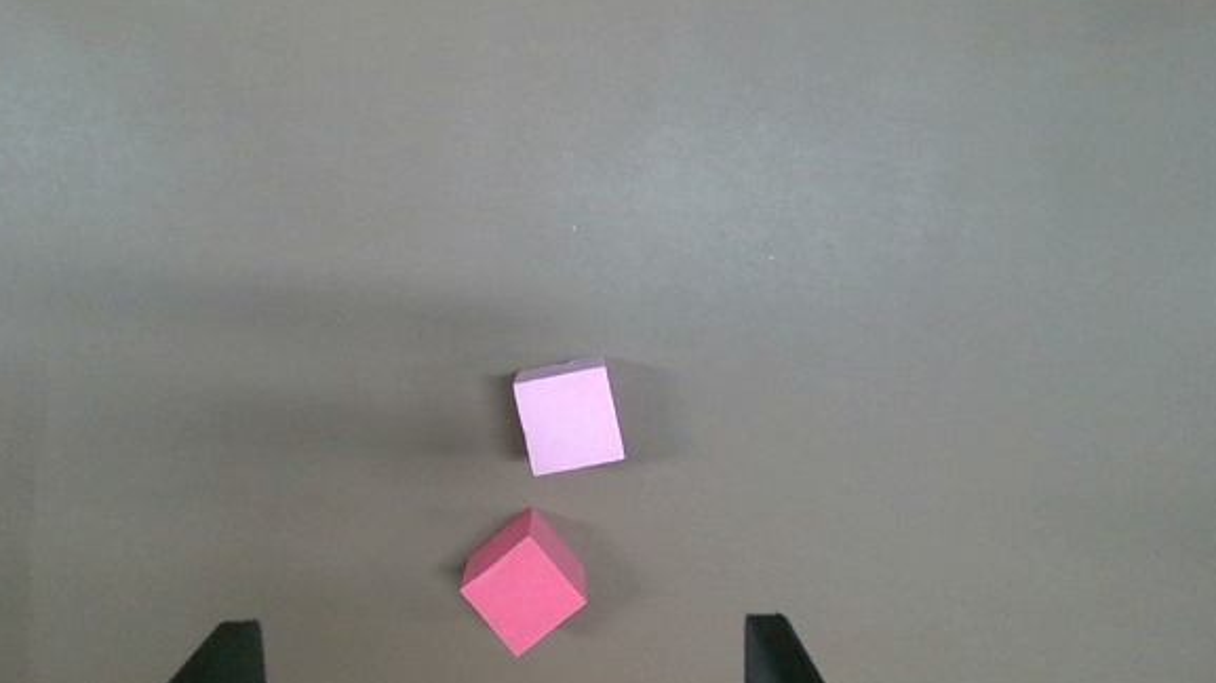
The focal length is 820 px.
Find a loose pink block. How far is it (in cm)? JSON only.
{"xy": [567, 418], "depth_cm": 51.3}
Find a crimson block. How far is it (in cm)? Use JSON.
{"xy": [523, 582], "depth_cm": 52.3}
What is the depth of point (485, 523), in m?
0.580
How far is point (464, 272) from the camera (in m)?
0.562
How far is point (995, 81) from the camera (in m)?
0.539
